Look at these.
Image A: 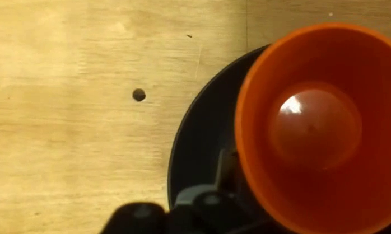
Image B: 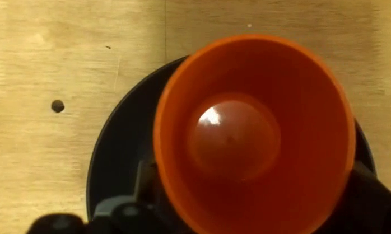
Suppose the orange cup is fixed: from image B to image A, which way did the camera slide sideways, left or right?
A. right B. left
B
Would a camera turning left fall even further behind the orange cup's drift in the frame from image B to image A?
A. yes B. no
A
